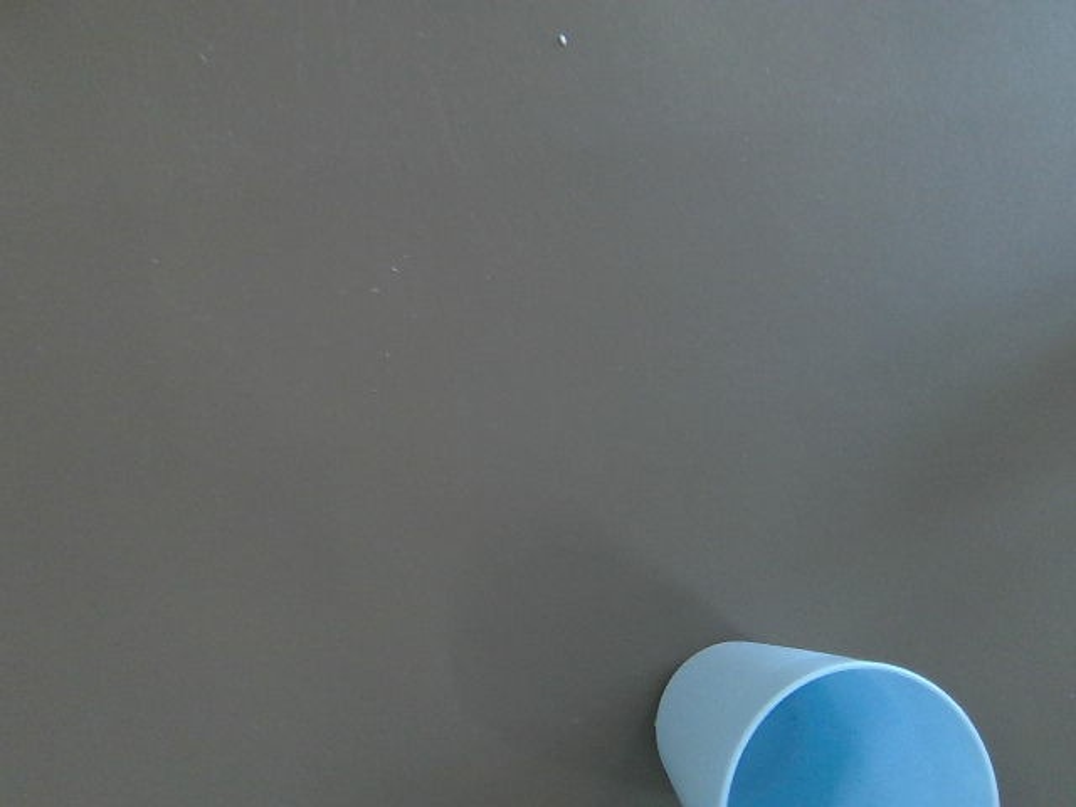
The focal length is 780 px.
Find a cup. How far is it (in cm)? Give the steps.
Pixel: (917, 752)
Edge pixels: (656, 724), (970, 724)
Span in pixels = 970 − 656 = 314 px
Real span ≈ 9.5 cm
Depth = focal length × real span ÷ span in pixels = 780 × 9.5 ÷ 314 = 23.6 cm
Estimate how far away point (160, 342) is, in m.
0.26
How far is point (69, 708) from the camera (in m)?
0.24
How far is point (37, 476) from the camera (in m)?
0.25
